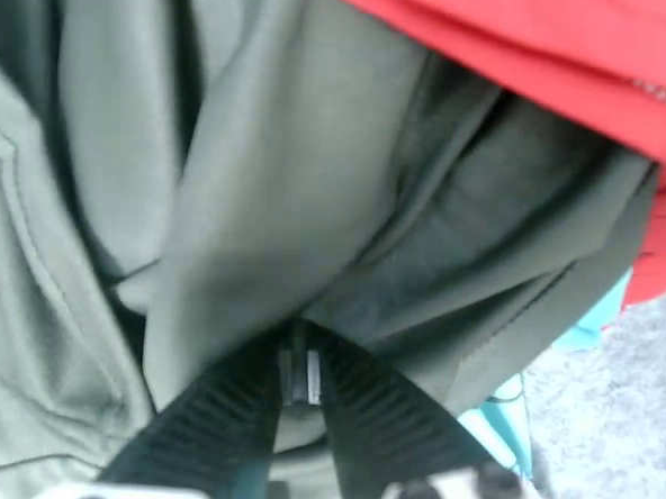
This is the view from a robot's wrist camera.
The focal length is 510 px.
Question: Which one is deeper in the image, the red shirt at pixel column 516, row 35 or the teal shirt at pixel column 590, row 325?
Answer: the teal shirt

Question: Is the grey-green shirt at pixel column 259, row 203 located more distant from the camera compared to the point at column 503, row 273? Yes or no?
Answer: no

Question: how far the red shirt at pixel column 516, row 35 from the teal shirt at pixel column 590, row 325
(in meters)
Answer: 0.08 meters

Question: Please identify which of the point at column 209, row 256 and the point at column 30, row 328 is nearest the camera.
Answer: the point at column 209, row 256

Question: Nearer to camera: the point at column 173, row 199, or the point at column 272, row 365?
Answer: the point at column 173, row 199

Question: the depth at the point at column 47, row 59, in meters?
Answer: 0.13 meters

